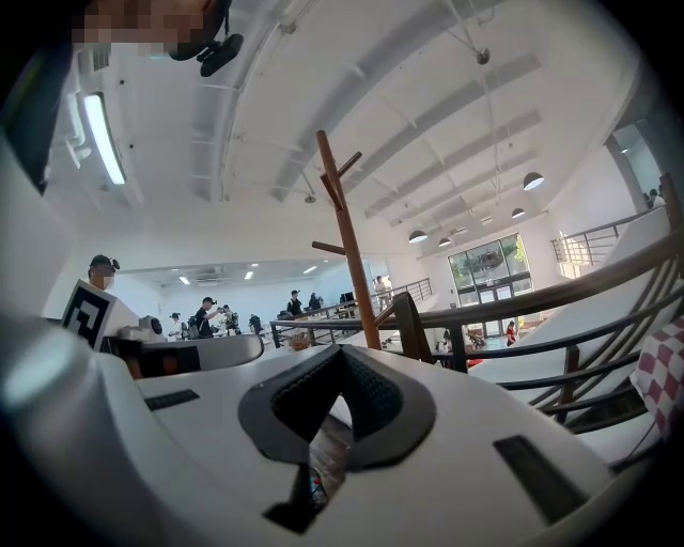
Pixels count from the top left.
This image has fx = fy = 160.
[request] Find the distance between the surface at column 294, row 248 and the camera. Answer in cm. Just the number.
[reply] 366.1
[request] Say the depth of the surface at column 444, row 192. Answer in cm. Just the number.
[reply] 412.7
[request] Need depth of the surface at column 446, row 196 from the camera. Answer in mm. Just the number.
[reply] 4176
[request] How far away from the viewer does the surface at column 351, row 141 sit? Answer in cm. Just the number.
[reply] 248.3
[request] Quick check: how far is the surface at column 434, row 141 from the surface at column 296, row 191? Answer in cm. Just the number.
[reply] 304.3
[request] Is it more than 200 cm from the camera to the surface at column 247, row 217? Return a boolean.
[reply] true
